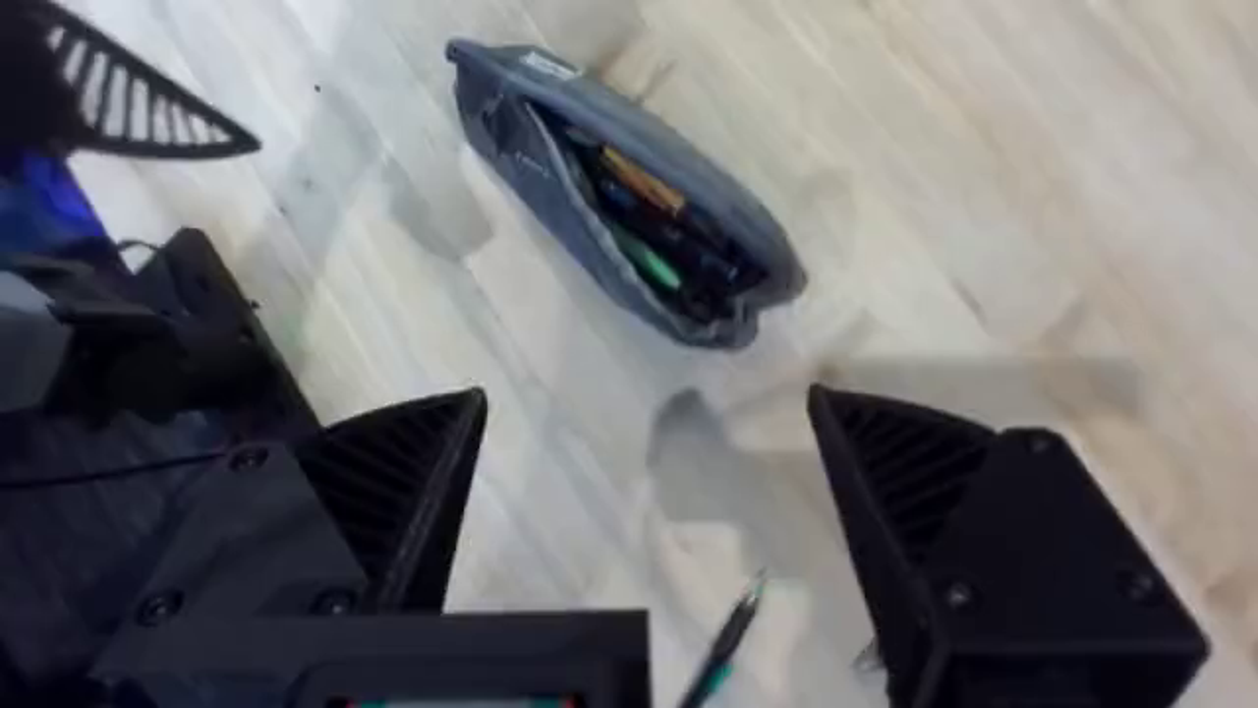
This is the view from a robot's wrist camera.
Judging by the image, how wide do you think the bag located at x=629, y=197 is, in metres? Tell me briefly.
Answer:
In reality, the bag located at x=629, y=197 is 0.090 metres wide.
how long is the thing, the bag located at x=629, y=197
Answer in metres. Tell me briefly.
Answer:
At its longest, the bag located at x=629, y=197 measures roughly 0.225 metres.
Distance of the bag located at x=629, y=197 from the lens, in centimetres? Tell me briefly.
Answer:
The estimated depth of the bag located at x=629, y=197 from the camera is 40.1 centimetres.
